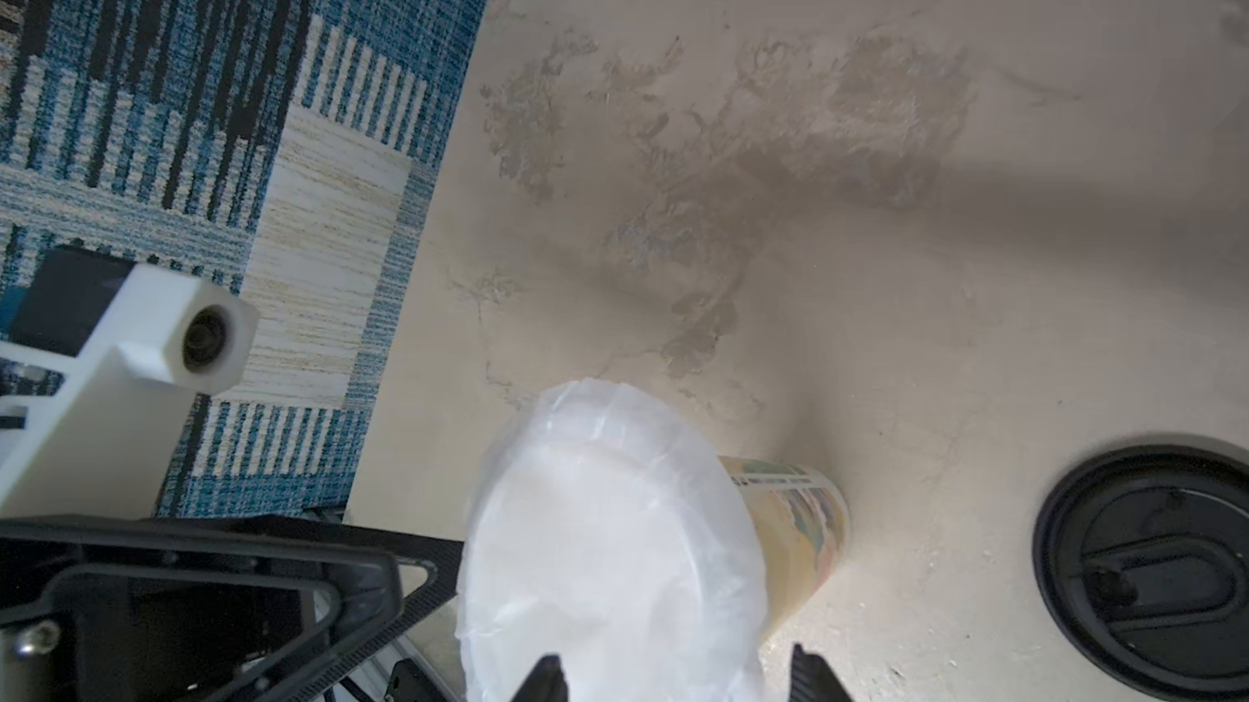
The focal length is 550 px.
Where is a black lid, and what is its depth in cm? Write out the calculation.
Pixel: (1188, 571)
Opposite edges: (1133, 687), (1244, 465)
Apparent span = √((1244 − 1133)² + (687 − 465)²) = 248 px
Real span ≈ 8.9 cm
Distance = focal length × real span / apparent span = 550 × 8.9 / 248 = 19.7 cm
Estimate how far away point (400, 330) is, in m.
0.521
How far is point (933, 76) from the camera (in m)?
0.281
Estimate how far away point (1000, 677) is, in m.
0.243
